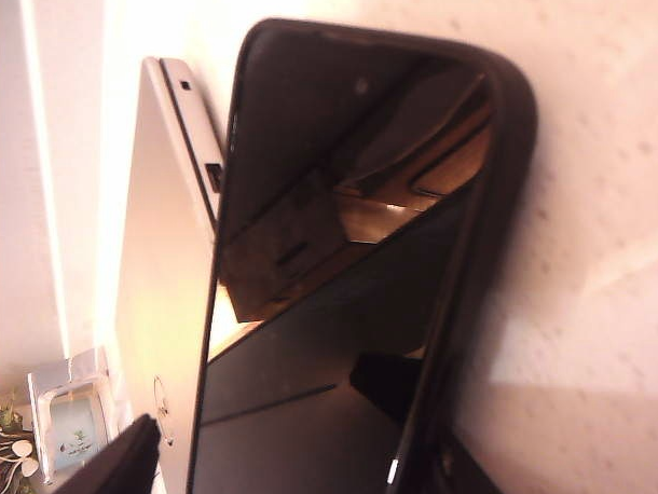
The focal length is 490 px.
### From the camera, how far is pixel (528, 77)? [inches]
around 2.6 inches

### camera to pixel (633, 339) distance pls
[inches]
around 2.4 inches

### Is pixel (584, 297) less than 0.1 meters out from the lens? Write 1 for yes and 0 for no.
1

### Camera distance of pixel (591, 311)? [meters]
around 0.065 meters

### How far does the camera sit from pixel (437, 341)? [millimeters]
around 77 millimeters

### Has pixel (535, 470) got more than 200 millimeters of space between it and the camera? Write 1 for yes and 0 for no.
0

